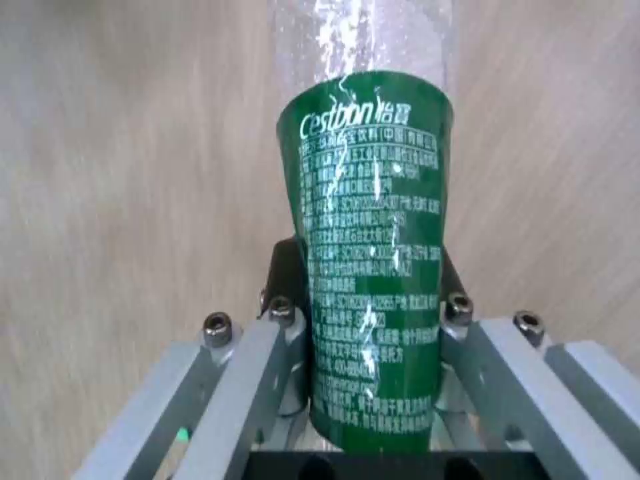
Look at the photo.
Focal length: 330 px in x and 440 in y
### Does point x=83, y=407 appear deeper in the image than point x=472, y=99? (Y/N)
N

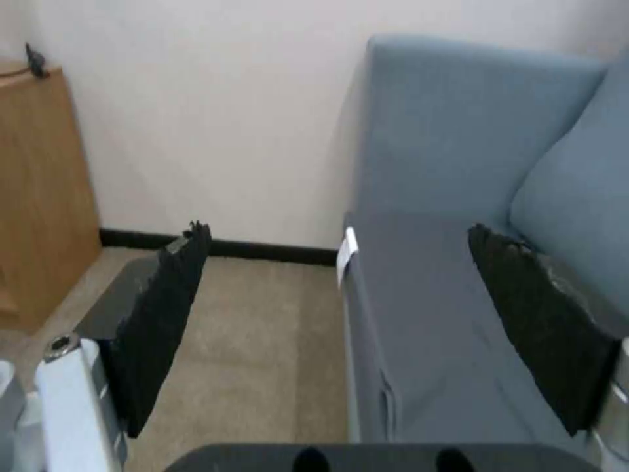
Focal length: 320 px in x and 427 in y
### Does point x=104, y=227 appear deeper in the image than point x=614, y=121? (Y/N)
Y

